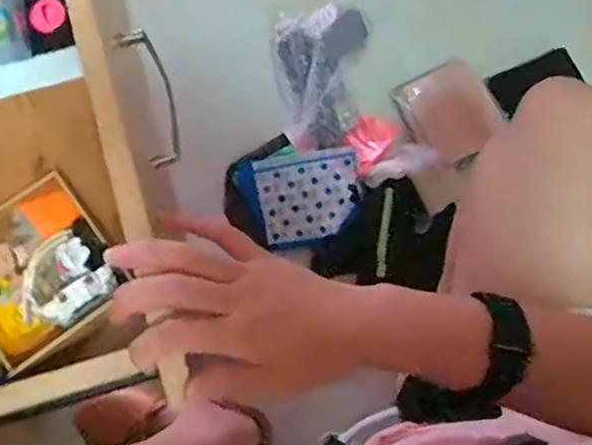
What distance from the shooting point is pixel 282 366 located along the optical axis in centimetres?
38.0

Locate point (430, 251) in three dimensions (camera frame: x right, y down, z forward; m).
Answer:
(0.180, 0.039, 0.870)

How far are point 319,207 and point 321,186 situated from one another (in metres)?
0.029

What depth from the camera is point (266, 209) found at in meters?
0.926

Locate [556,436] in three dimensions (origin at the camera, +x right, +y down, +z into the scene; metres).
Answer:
(0.165, 0.135, 0.415)

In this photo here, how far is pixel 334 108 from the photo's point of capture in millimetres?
915

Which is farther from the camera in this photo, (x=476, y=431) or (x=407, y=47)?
(x=407, y=47)

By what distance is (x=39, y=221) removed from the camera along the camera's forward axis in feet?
1.467

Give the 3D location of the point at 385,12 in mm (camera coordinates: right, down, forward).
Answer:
(188, -440, 1355)

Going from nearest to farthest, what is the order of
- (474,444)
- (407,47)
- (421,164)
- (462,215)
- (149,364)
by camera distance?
(149,364)
(474,444)
(462,215)
(421,164)
(407,47)

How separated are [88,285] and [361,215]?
0.510 m

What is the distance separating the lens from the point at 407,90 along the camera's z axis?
93.2cm

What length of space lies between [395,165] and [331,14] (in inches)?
9.98

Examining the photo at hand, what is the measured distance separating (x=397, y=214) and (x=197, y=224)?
49.8 cm

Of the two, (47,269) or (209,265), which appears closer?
(209,265)

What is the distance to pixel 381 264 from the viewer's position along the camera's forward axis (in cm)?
89.9

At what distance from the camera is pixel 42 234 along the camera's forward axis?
445 mm

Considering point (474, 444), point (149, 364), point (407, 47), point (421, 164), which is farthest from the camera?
point (407, 47)

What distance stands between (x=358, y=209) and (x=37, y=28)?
0.488 meters

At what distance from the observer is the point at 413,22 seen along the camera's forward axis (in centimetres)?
131.7

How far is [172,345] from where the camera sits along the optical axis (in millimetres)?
362

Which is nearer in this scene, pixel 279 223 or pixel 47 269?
pixel 47 269

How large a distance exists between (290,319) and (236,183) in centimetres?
55.4
